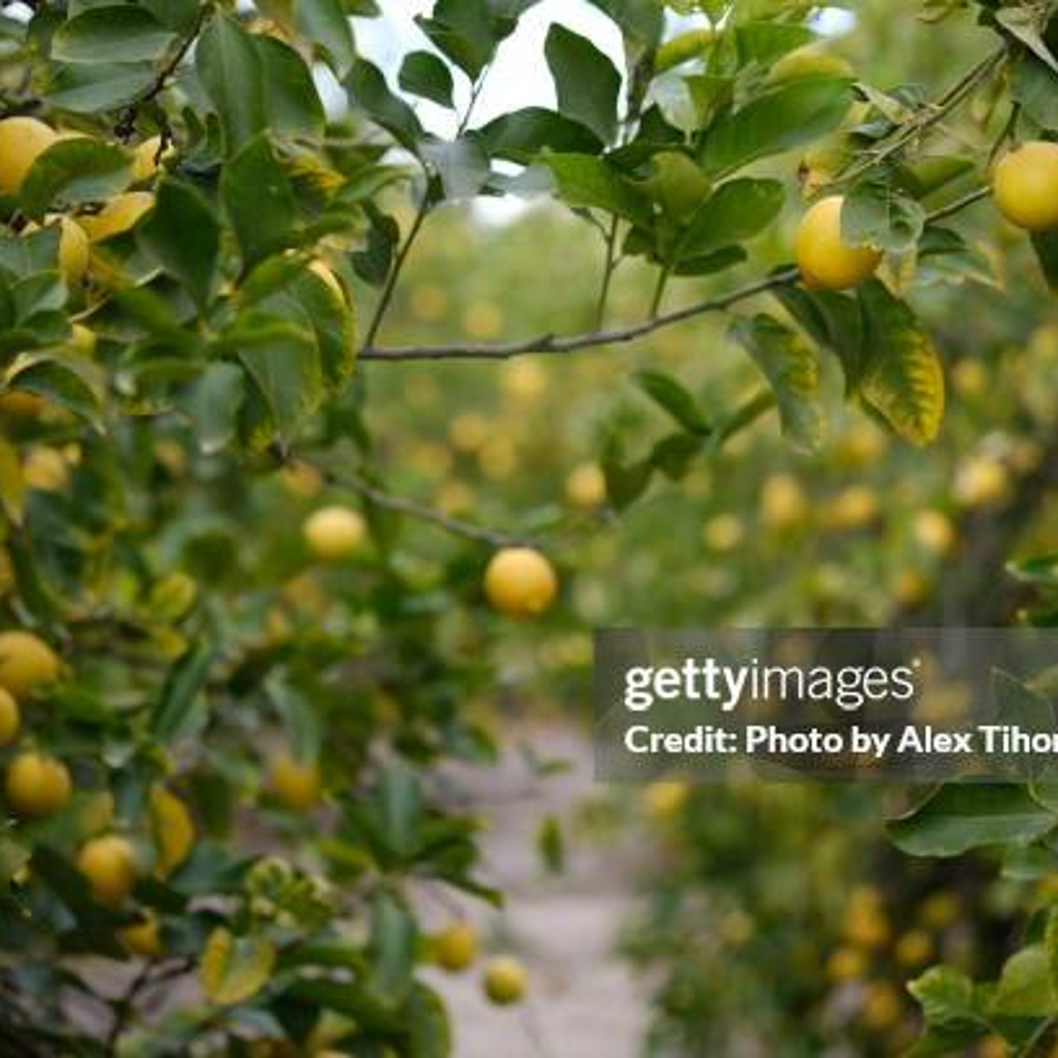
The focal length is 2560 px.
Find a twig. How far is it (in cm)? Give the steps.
Pixel: (587, 335)
Edge pixels: (359, 356), (794, 278)
Span in pixels = √((794 - 359)² + (356 - 278)²) = 442 px
True span ≈ 28.2 cm
Depth = focal length × true span / span in pixels = 2560 × 28.2 / 442 = 163.3 cm
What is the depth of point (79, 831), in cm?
194.8
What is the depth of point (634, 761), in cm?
195.3
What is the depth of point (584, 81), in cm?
154.4
